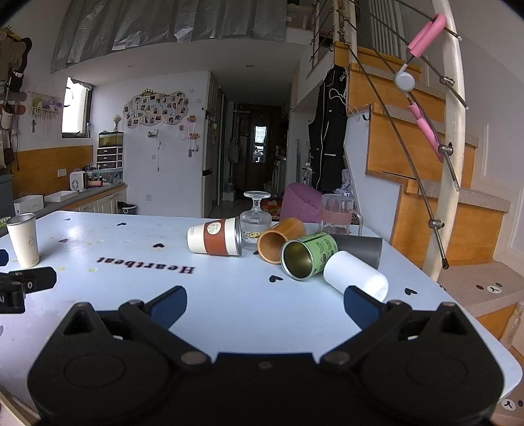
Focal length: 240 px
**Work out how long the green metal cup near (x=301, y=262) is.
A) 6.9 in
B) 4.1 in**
B)

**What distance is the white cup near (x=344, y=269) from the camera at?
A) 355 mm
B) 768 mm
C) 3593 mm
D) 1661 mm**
A)

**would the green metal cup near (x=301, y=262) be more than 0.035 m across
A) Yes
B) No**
A)

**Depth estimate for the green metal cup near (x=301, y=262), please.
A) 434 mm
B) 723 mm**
A)

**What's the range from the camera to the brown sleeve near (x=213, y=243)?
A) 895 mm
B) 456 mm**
B)

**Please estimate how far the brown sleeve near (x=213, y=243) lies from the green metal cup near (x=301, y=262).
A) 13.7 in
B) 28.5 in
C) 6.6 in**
C)

